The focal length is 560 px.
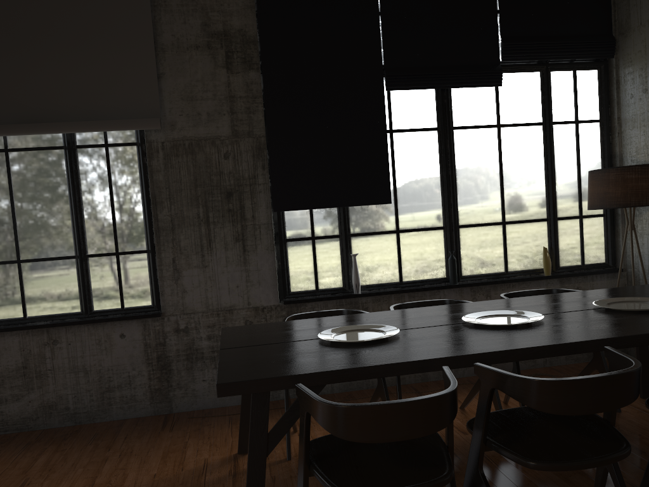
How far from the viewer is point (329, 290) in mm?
5781

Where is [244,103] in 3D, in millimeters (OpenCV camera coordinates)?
(-777, -1531, 5447)

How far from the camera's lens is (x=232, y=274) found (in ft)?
18.1

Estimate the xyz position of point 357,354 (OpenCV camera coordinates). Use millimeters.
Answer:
(182, 516, 3137)

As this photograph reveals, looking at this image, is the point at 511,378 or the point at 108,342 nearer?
the point at 511,378

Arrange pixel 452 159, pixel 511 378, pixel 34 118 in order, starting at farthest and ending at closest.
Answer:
pixel 452 159, pixel 34 118, pixel 511 378

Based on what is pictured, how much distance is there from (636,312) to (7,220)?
17.4ft

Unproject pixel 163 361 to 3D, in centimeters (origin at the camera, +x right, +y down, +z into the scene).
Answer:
(-156, 97, 546)

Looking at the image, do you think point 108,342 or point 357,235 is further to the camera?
point 357,235

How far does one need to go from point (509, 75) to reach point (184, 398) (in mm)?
4735

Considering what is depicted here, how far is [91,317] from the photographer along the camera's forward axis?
212 inches

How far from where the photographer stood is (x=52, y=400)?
17.4 feet

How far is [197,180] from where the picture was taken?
5.41 m

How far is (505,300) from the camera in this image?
15.1ft

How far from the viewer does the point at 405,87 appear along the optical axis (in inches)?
224

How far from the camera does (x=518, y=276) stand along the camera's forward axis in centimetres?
609

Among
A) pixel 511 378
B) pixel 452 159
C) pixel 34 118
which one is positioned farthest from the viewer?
pixel 452 159

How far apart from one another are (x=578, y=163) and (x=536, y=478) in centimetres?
381

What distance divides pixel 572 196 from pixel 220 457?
180 inches

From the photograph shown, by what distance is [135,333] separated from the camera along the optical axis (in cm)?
540

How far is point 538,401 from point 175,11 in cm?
472

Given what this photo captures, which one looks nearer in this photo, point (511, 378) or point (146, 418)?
point (511, 378)

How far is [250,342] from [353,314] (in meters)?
1.06
